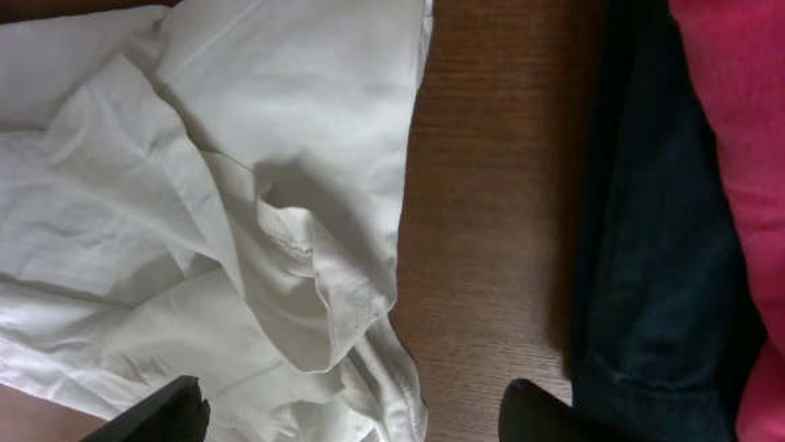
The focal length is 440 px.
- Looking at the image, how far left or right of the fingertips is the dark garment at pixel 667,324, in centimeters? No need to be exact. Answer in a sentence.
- Measured sideways from the fingers, the position of the dark garment at pixel 667,324 is 10 centimeters to the right.
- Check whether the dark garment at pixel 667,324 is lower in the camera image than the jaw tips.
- No.
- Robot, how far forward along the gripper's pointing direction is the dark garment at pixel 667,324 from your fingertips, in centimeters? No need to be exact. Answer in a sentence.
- To be level with the dark garment at pixel 667,324, the gripper must still advance 4 centimeters.
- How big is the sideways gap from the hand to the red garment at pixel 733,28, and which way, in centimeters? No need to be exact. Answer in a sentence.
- The horizontal offset in the image from the tool tip to the red garment at pixel 733,28 is 8 centimeters to the right.
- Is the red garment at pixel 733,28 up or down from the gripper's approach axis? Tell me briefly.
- You'd move up.
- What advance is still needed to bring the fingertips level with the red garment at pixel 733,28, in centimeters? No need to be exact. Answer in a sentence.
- The axial distance from the jaws to the red garment at pixel 733,28 is 3 centimeters.
